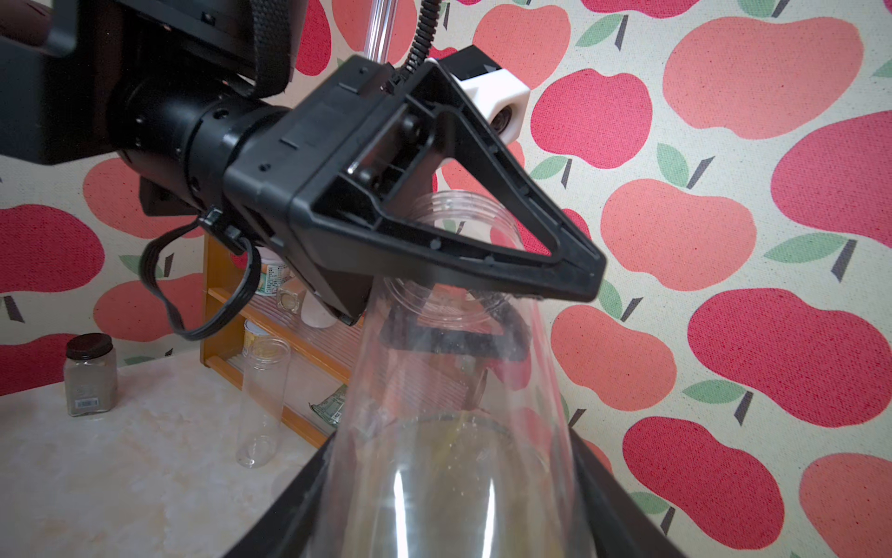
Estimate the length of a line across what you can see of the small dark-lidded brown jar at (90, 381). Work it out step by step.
True size ≈ 11.3 cm
Edge pixels: (86, 333), (93, 414)
Size in the image = √((93 - 86)² + (414 - 333)²) = 81 px
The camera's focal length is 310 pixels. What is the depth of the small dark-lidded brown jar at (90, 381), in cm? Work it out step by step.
Depth = focal length · true size / size in the image = 310 · 11.3 / 81 = 43.2 cm
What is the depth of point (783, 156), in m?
0.394
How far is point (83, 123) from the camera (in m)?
0.105
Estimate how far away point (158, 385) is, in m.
0.535
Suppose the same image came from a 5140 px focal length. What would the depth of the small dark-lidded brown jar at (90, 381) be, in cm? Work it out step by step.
Depth = focal length · true size / size in the image = 5140 · 11.3 / 81 = 717.1 cm
